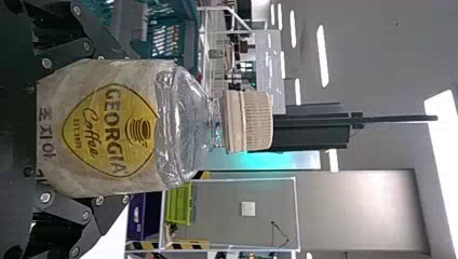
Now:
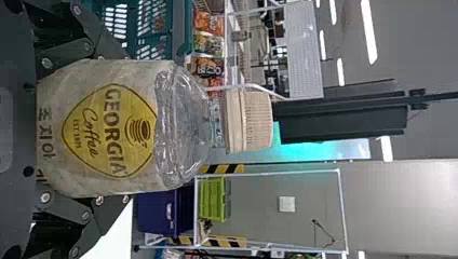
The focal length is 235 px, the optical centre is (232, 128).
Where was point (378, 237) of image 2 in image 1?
[324, 237]
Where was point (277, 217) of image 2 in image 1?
[238, 221]
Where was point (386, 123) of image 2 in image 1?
[333, 138]
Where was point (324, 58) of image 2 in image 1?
[283, 77]
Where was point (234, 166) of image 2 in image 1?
[201, 173]
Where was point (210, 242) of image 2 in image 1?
[173, 246]
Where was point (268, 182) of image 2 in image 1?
[232, 188]
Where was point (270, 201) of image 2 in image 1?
[233, 206]
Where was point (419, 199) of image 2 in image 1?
[357, 203]
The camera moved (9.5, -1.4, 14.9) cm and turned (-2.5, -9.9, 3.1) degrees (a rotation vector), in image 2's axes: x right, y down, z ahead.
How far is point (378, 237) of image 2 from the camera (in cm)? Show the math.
Same point in image 1: (324, 237)
Lens distortion: small
Without the rotation = (324, 237) rotated by (2.5, 9.9, -3.1) degrees = (378, 227)
Parallax in y = 227 - 237 = -10 px
Pixels from centre = 227 - 128 = 99 px
Depth = (focal length · move down - pixels from centre · move ahead) / parallax = (235 · (-1.4) - 99 · 14.9) / (-10) = (-329 - 1475.1) / (-10) = -1804.1 / (-10) = 180.4 cm
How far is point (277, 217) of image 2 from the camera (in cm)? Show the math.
Same point in image 1: (238, 221)
Lens distortion: small
Without the rotation = (238, 221) rotated by (2.5, 9.9, -3.1) degrees = (284, 210)
Parallax in x = 284 - 277 = 7 px, too small to triangulate
Depth by eye ≈ 202.8 cm
